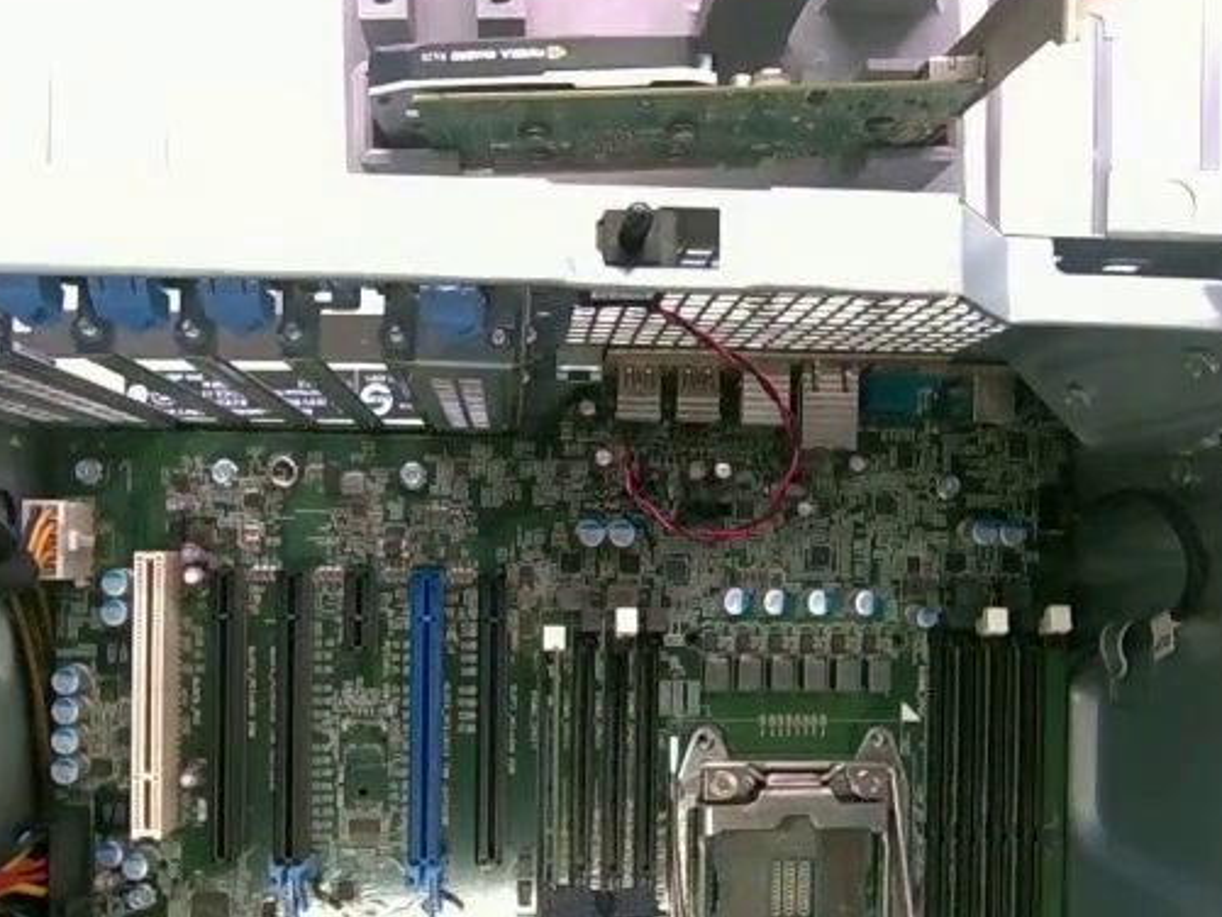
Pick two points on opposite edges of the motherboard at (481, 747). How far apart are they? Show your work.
Real size ≈ 31.5 cm
Opposite edges: (54, 767), (1050, 721)
Apparent size = √((1050 - 54)² + (767 - 721)²) = 997 px
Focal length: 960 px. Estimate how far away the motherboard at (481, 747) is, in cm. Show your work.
Distance = focal length × real size / apparent size = 960 × 31.5 / 997 = 30.3 cm
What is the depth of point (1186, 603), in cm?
26.1
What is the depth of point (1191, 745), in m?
0.262
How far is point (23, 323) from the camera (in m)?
0.186
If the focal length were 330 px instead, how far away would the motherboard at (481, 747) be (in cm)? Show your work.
Distance = focal length × real size / apparent size = 330 × 31.5 / 997 = 10.4 cm
